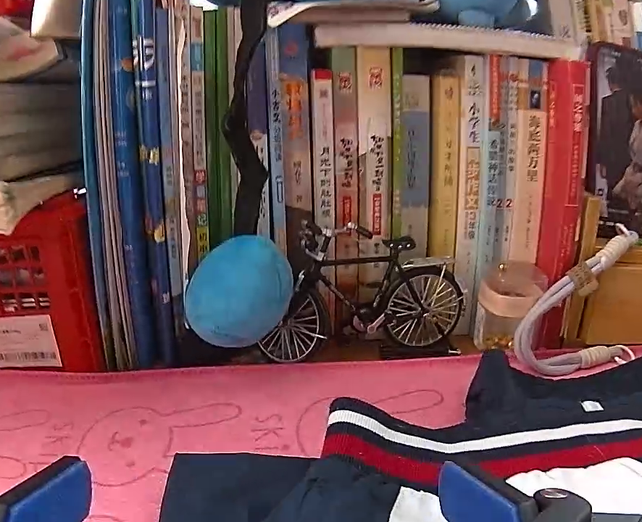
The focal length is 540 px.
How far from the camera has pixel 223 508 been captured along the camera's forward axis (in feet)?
0.723

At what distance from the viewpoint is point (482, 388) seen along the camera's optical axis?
318 mm

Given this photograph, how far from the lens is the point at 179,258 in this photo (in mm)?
368

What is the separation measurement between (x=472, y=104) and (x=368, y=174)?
0.319 ft

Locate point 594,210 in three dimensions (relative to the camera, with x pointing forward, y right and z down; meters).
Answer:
(0.379, 0.210, -0.044)

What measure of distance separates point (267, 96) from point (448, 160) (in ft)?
0.479

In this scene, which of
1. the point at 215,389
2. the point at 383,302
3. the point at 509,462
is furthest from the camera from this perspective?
the point at 383,302

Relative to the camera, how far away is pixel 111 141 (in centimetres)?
33.5

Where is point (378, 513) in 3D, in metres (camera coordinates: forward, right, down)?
(0.214, 0.027, 0.107)

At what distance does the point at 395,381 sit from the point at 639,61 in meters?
0.346

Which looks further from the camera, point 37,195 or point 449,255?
point 449,255

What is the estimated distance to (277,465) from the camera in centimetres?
24.9

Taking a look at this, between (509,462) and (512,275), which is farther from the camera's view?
(512,275)

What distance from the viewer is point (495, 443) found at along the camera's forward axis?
0.253 m

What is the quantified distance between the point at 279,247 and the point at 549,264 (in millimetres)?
208

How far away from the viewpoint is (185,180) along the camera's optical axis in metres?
0.355

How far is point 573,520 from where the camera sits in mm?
80

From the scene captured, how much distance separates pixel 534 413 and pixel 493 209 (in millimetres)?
183

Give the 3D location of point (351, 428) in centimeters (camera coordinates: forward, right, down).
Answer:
(25.8, 1.6, 8.1)

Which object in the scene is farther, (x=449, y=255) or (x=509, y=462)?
(x=449, y=255)

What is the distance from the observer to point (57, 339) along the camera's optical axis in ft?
1.169

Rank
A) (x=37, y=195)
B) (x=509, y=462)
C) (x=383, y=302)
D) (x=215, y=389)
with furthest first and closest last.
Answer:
(x=383, y=302) → (x=215, y=389) → (x=37, y=195) → (x=509, y=462)

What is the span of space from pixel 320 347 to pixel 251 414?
0.090 metres
